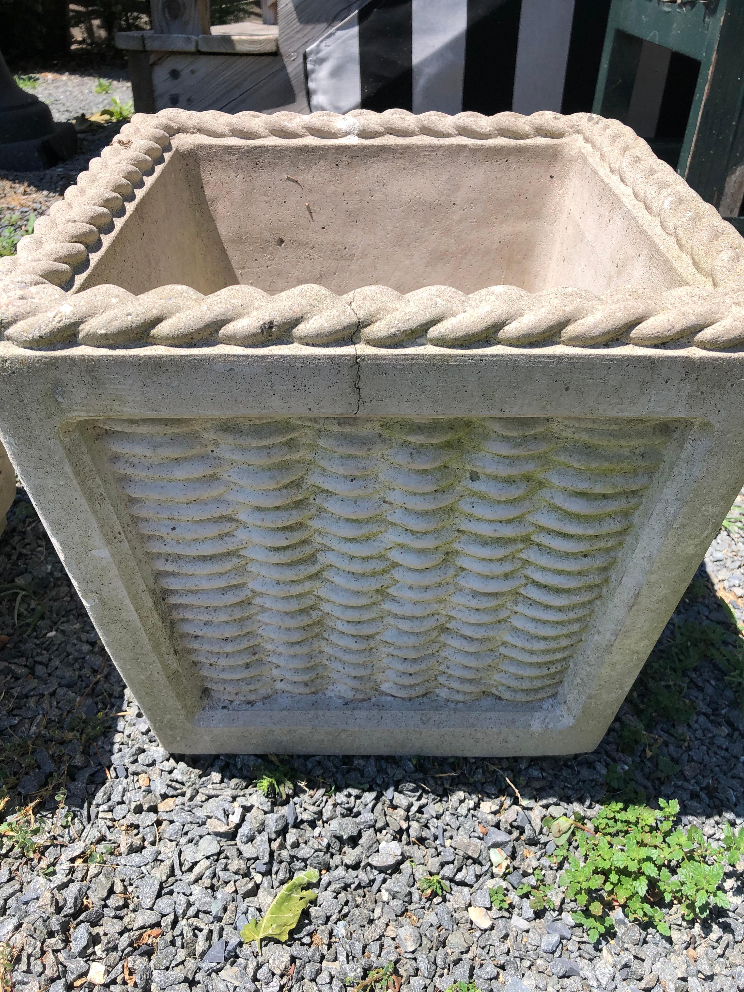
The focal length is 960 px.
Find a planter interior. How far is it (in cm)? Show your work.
Pixel: (382, 219)
Edges: (129, 219), (650, 229)
Size in pixels = √((650 - 129)² + (229 - 219)²) = 521 px
Actual size ≈ 41.8 cm
Depth = focal length × actual size / size in pixels = 960 × 41.8 / 521 = 77.0 cm
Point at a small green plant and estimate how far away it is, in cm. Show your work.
Pixel: (646, 867)
Edges: (561, 879), (741, 855)
Size in pixels = √((741 - 561)² + (879 - 855)²) = 182 px
Actual size ≈ 12.4 cm
Depth = focal length × actual size / size in pixels = 960 × 12.4 / 182 = 65.4 cm
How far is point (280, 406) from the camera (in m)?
0.515
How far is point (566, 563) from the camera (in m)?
0.599
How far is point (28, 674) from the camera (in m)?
0.794
